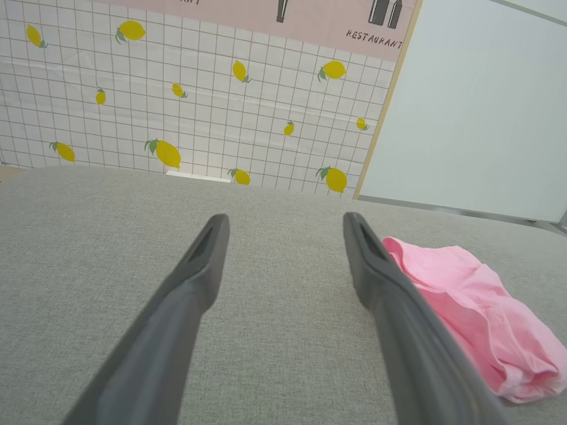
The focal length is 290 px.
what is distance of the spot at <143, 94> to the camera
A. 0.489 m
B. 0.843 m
B. 0.843 m
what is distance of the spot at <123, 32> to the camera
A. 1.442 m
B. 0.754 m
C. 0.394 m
B. 0.754 m
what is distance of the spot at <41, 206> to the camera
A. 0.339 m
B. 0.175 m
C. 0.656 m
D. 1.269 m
A. 0.339 m
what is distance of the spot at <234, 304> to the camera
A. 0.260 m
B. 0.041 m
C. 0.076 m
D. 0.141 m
A. 0.260 m
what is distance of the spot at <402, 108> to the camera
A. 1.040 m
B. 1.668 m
A. 1.040 m
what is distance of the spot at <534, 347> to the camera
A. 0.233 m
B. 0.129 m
A. 0.233 m
